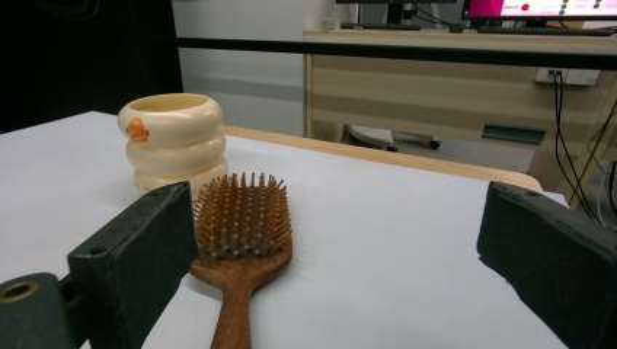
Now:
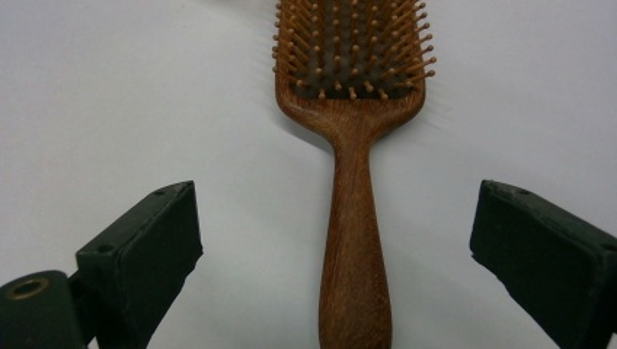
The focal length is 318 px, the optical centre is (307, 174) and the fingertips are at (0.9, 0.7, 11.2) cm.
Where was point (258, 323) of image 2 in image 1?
out of view
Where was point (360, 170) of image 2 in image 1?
[239, 302]
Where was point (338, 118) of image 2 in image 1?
[227, 271]
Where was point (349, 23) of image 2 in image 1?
[246, 216]
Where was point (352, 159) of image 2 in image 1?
[234, 295]
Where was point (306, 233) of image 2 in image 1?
out of view
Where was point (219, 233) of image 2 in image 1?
out of view
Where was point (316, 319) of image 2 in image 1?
out of view
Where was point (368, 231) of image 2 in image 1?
[241, 343]
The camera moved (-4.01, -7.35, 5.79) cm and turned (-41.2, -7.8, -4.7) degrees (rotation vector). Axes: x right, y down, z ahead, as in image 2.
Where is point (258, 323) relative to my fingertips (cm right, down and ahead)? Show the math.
Match in image 1: out of view, so can't triangulate
Depth by eye ≈ 14.2 cm
Right of the camera = (x - centre x) × depth / focal length = (258 - 307) × 14.2 / 318 = -2.2 cm
Down from the camera = (y - centre y) × depth / focal length = (323 - 174) × 14.2 / 318 = 6.7 cm
From the fingertips = (right, down, depth) - fingertips = (-2.2, 6.7, 14.2) - (0.9, 0.7, 11.2) = (-3.1, 6.0, 3.0) cm
Between the fingers? no
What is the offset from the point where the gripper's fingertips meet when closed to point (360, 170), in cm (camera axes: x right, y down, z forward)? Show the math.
Match in image 1: (239, 302)
Lens distortion: small
With the camera's turn undone = (239, 302) rotated by (41.2, 7.8, 4.7) degrees = (285, 58)
Disparity in y = 58 - 170 = -112 px
Pixels from centre = 58 - 174 = -116 px
Depth = (focal length × move down - pixels from centre × move ahead) / disparity = (318 × (-7.35) - (-116) × 5.79) / (-112) = (-2337.3 - (-671.64)) / (-112) = -1665.66 / (-112) = 14.9 cm
Right of the camera = (x - centre x) × depth / focal length = (360 - 307) × 14.9 / 318 = 2.5 cm
Down from the camera = (y - centre y) × depth / focal length = (170 - 174) × 14.9 / 318 = -0.2 cm
From the fingertips = (right, down, depth) - fingertips = (2.5, -0.2, 14.9) - (0.9, 0.7, 11.2) = (1.6, -0.9, 3.7) cm
Between the fingers? no
